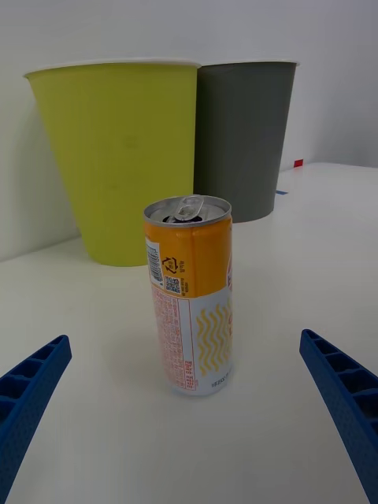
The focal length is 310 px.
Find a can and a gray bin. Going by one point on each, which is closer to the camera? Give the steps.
Can: pixel (189, 256), depth ≈ 16.7 cm
Gray bin: pixel (240, 127), depth ≈ 44.3 cm
Compare the depths: 16.7 < 44.3
Closer: can
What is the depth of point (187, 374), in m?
0.209
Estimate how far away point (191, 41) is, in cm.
52.8
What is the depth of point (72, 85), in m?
0.297
